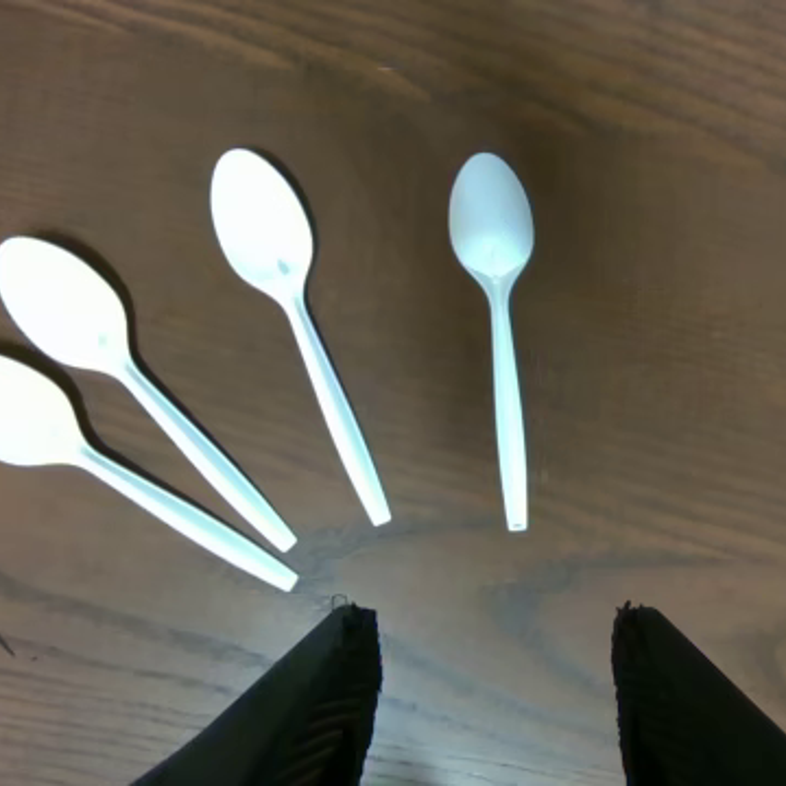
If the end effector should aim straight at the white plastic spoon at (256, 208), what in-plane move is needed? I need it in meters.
Left: 0.100 meters; up: 0.010 meters.

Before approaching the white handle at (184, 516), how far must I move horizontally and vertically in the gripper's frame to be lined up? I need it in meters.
Left: 0.126 meters; down: 0.102 meters.

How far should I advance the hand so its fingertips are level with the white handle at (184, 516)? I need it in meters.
0.170 meters.

